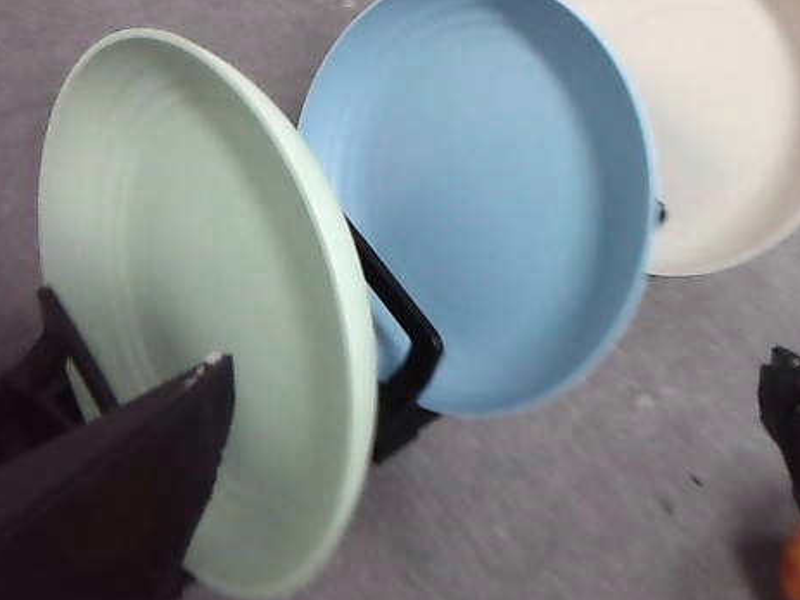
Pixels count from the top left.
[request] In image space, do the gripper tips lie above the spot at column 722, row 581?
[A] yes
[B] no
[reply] [A]
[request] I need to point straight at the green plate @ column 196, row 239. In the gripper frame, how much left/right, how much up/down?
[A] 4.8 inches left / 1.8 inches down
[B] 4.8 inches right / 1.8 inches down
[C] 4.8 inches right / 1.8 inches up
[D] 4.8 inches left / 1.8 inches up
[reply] [A]
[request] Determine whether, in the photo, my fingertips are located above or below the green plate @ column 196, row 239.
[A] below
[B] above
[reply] [A]
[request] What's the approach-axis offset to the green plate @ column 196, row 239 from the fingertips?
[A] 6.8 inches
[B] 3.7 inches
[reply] [A]
